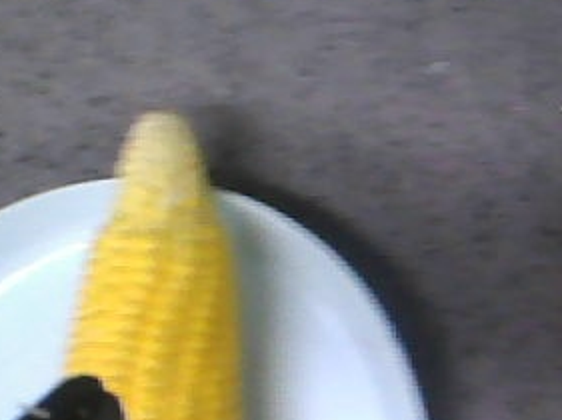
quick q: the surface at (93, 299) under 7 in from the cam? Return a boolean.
False

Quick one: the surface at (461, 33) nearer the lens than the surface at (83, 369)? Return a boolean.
False

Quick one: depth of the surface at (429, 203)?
About 11 in

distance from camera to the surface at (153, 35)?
About 13 in

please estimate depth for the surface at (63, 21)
About 13 in

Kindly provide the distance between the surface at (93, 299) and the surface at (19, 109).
About 4 in

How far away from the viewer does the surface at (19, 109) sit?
About 13 in

